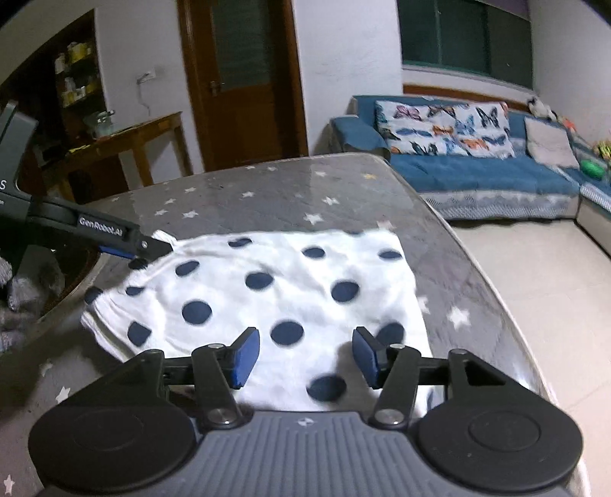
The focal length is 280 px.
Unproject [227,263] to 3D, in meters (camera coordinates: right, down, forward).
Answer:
(-0.057, -0.001, 0.204)

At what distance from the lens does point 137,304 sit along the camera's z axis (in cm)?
17.1

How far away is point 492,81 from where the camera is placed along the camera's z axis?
2.00 m

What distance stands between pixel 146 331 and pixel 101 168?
2.78 m

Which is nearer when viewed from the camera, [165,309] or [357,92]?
[165,309]

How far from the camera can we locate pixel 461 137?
65.82 inches

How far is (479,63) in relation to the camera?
2.06 m

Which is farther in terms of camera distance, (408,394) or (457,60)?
(457,60)

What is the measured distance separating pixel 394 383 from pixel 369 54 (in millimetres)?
2281

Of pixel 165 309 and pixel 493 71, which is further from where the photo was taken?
pixel 493 71

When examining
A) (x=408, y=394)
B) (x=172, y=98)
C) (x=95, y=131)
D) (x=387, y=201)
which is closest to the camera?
(x=408, y=394)

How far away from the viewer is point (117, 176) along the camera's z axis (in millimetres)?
2115

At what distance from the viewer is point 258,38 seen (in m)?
1.74

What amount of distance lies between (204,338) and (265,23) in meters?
2.51

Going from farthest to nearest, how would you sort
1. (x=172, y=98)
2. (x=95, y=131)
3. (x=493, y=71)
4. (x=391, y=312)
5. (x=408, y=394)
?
(x=493, y=71) → (x=172, y=98) → (x=95, y=131) → (x=391, y=312) → (x=408, y=394)

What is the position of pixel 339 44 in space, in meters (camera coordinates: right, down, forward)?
(0.249, -1.614, 1.595)

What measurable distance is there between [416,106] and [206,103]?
1632mm

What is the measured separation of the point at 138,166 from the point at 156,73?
1014 millimetres

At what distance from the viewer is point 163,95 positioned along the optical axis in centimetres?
176.2

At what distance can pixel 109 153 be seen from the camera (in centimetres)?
129.5

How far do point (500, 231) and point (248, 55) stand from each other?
7.448 feet

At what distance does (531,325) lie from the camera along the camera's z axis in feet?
2.95

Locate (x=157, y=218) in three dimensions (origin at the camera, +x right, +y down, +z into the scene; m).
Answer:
(-0.226, -0.072, 0.387)
